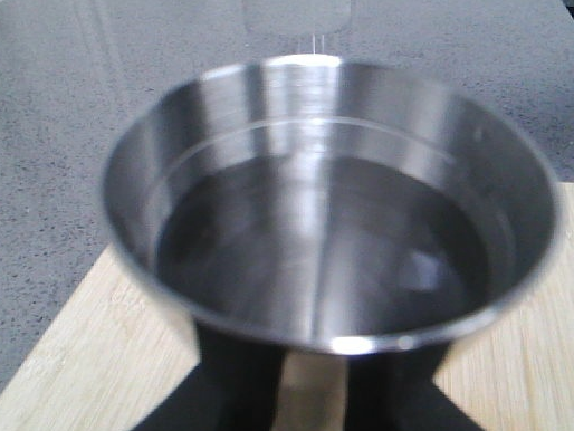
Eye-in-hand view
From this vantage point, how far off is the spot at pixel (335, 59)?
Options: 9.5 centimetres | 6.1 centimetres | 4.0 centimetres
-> 9.5 centimetres
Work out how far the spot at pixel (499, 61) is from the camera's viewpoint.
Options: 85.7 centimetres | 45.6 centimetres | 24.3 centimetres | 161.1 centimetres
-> 45.6 centimetres
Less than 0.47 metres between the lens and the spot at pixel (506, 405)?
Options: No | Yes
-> Yes
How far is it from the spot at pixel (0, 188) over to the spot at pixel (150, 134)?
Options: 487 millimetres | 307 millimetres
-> 307 millimetres
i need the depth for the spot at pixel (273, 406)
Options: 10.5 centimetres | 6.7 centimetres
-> 6.7 centimetres
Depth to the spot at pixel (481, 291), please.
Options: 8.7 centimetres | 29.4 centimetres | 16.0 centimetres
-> 8.7 centimetres
